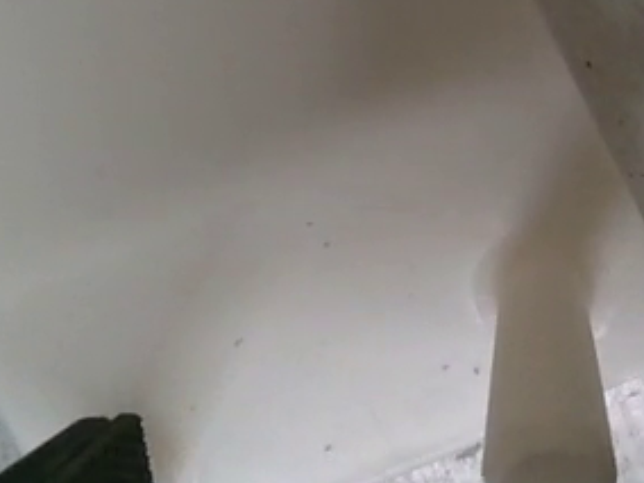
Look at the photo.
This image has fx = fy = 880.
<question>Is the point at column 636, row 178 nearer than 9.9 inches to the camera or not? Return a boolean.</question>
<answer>True</answer>
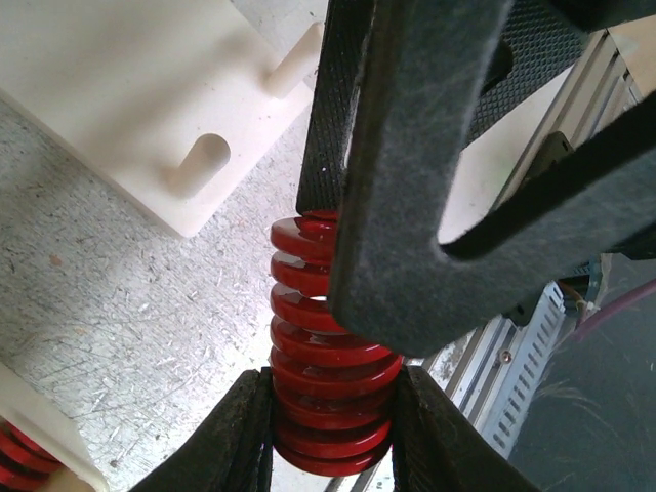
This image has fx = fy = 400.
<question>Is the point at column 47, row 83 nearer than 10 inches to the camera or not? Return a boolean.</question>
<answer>True</answer>
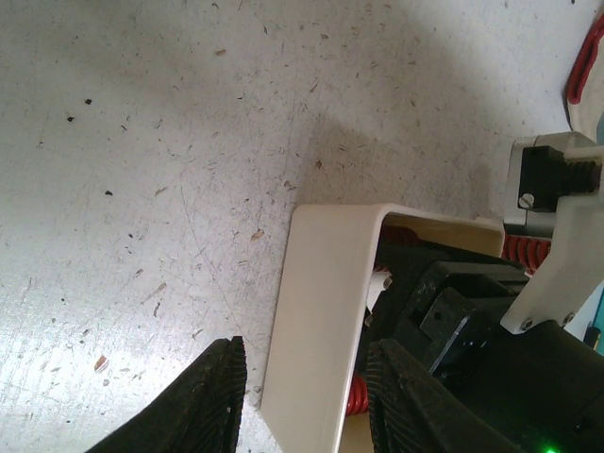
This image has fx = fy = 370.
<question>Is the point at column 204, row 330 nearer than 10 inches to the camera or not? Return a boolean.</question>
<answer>True</answer>
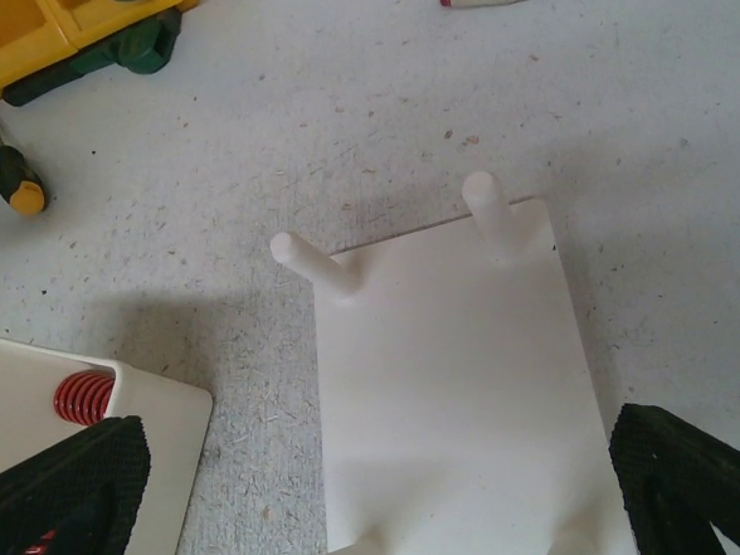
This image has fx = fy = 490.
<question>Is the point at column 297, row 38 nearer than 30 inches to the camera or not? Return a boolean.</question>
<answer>True</answer>
